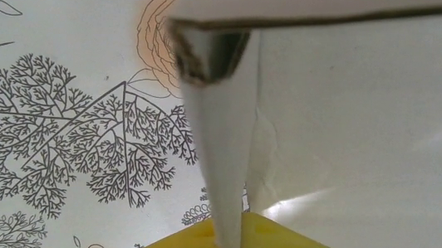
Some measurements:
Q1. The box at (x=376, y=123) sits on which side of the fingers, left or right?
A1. Easy: right.

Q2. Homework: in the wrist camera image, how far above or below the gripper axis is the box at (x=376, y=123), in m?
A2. Just 0.016 meters up.

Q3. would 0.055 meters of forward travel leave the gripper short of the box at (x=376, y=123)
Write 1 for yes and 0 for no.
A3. 0

